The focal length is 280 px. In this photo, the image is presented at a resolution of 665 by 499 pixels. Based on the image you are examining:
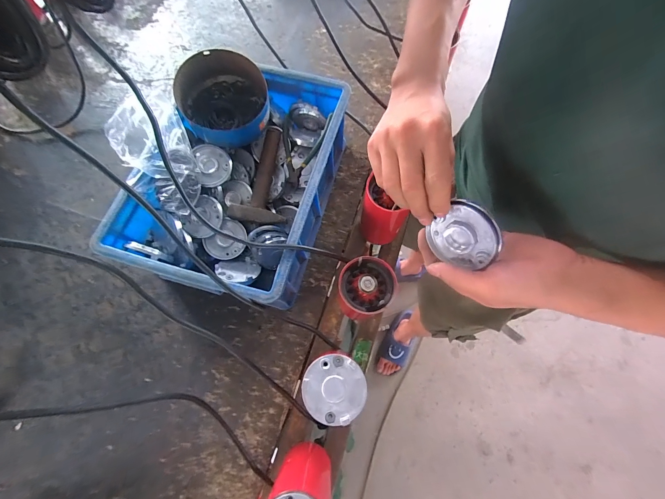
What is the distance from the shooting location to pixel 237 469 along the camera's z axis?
45.6 cm

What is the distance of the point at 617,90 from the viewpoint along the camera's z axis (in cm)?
19.6

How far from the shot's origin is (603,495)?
1.108 metres

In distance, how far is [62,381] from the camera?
1.667 feet

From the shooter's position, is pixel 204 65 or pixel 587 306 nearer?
pixel 587 306

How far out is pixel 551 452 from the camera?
3.731ft

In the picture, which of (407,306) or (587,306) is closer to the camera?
(587,306)

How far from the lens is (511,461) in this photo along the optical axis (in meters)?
1.146

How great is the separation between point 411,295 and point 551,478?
86.8 cm

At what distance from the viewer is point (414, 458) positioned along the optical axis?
3.835ft

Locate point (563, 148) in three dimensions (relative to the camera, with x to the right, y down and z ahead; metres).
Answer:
(0.195, -0.086, 0.239)

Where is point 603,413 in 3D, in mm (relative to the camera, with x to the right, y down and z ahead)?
(1164, 701, 1214)

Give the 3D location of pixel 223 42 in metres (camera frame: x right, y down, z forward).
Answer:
(-0.283, -0.536, 0.734)

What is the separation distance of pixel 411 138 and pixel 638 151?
156mm

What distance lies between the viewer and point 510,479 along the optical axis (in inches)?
44.52

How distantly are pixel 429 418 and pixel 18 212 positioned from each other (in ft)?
4.778

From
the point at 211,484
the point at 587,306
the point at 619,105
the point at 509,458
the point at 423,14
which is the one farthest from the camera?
the point at 509,458

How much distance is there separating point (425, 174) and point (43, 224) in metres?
0.785

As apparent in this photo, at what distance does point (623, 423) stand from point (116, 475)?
1.799 metres

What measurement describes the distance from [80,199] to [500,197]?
2.581 ft

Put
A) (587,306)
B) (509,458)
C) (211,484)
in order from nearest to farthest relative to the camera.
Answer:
1. (587,306)
2. (211,484)
3. (509,458)

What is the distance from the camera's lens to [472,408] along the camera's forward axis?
1193 mm

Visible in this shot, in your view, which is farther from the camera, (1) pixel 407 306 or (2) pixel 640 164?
(1) pixel 407 306
